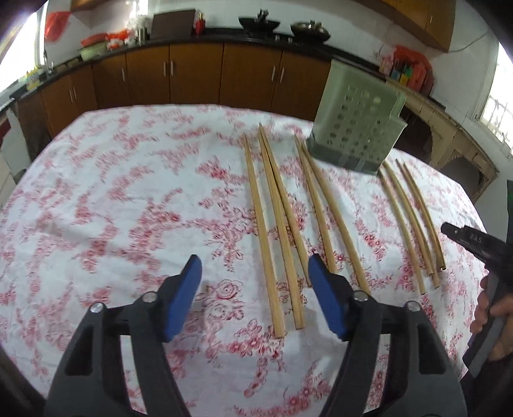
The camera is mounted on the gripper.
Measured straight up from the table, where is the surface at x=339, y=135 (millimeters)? Measured up from the table, the surface at x=339, y=135 is at 48 mm.
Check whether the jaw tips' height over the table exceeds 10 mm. yes
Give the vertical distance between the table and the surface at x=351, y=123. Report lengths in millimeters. The surface at x=351, y=123 is 71 mm above the table.
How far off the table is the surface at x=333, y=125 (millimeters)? Relative to the table, the height of the surface at x=333, y=125 is 58 mm.
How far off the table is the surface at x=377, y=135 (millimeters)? The surface at x=377, y=135 is 69 mm above the table.
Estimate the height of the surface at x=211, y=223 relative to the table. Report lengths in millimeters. The surface at x=211, y=223 is 0 mm above the table.
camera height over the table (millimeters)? The lens's height over the table is 148 mm.
